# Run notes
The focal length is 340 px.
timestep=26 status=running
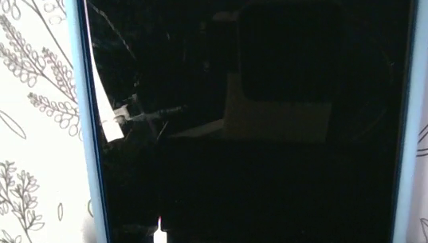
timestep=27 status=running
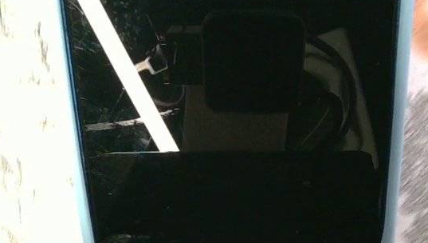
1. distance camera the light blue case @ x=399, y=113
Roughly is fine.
3 inches.
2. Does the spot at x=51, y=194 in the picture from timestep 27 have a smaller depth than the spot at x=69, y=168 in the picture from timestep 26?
No.
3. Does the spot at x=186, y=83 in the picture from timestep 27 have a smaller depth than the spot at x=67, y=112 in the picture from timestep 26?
Yes.
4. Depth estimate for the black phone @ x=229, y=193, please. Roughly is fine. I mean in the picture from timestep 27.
3 inches.
